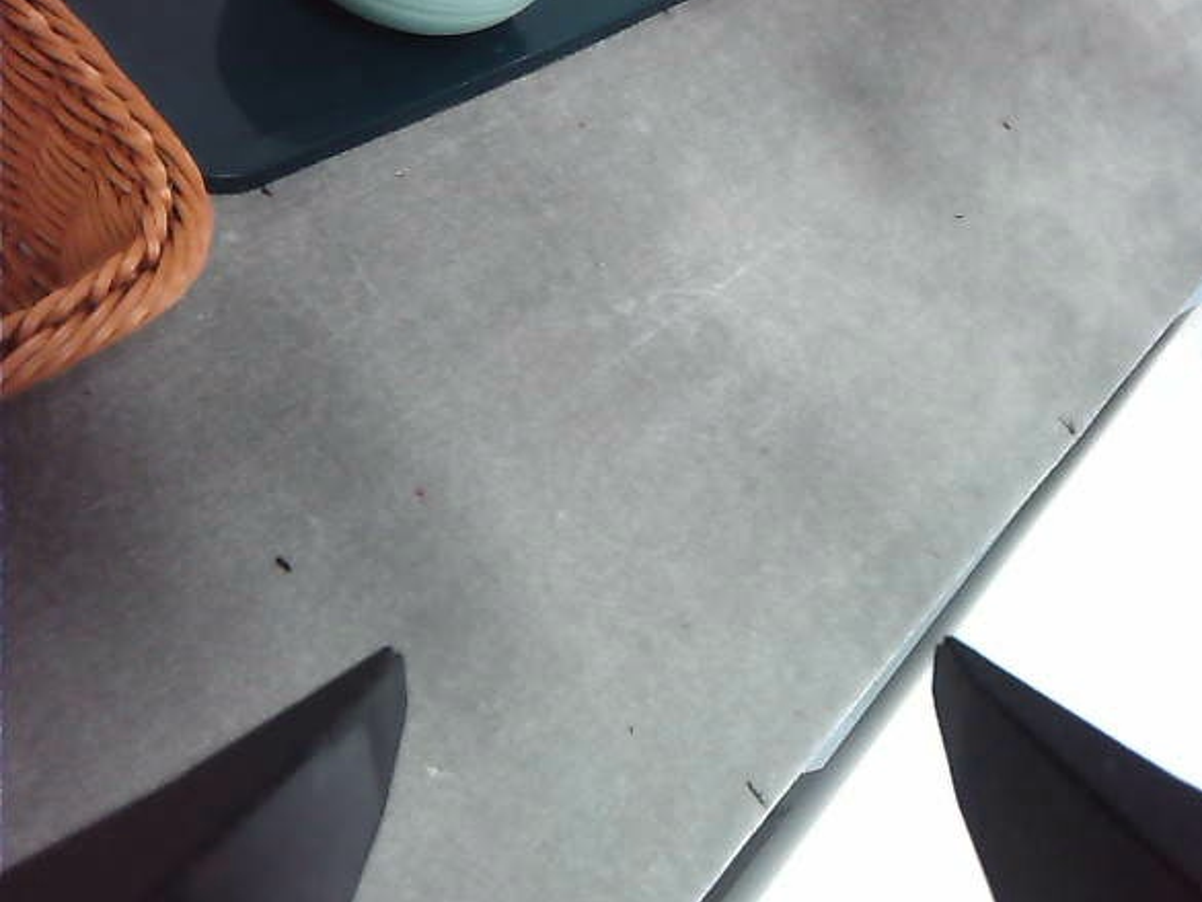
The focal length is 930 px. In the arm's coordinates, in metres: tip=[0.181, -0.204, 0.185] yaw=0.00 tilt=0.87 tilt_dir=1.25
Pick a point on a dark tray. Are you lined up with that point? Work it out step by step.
Dark tray: pixel (272, 79)
Spot straight below the gripper: (472, 795)
Gap right in the image ≈ -0.088 m
Gap up in the image ≈ 0.219 m
Image right, in the arm's axes = (cos(yaw), sin(yaw)) = (cos(0.00), sin(0.00)) = (1.000, 0.000)
Image up, in the arm's axes = (-sin(yaw), cos(yaw)) = (0.000, 1.000)
Move = gap right × image right + gap up × image up = -0.088 × (1.000, 0.000) + 0.219 × (0.000, 1.000) = (-0.088, 0.219) m
Target = tip + move = (0.181, -0.204) + (-0.088, 0.219) = (0.093, 0.015) m
Length of the move = √((-0.088)² + 0.219²) = 0.236 m
Lined up (within 0.02 m)? 0.236 ≥ 0.02, so no
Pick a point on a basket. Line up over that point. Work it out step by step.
Basket: pixel (107, 216)
Spot straight below the gripper: (472, 795)
Gap right in the image ≈ -0.110 m
Gap up in the image ≈ 0.126 m
Image right, in the arm's axes = (cos(yaw), sin(yaw)) = (cos(0.00), sin(0.00)) = (1.000, 0.000)
Image up, in the arm's axes = (-sin(yaw), cos(yaw)) = (0.000, 1.000)
Move = gap right × image right + gap up × image up = -0.110 × (1.000, 0.000) + 0.126 × (0.000, 1.000) = (-0.110, 0.126) m
Target = tip + move = (0.181, -0.204) + (-0.110, 0.126) = (0.071, -0.078) m
Length of the move = √((-0.110)² + 0.126²) = 0.167 m
Lined up before the move (within 0.02 m)? 0.167 ≥ 0.02, so no
